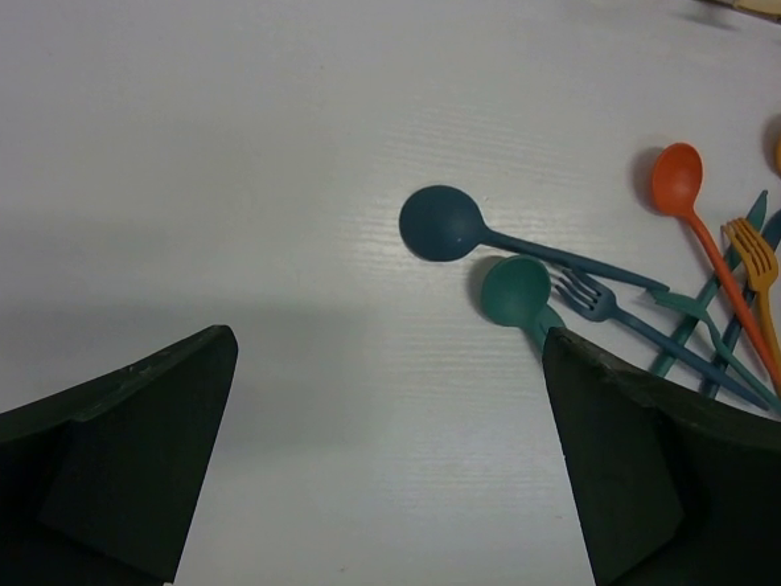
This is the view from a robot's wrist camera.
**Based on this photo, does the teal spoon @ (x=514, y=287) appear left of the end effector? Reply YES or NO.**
NO

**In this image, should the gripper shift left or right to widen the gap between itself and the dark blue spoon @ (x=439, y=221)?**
Left

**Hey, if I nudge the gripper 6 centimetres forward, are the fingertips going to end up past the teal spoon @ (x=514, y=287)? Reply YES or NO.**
NO

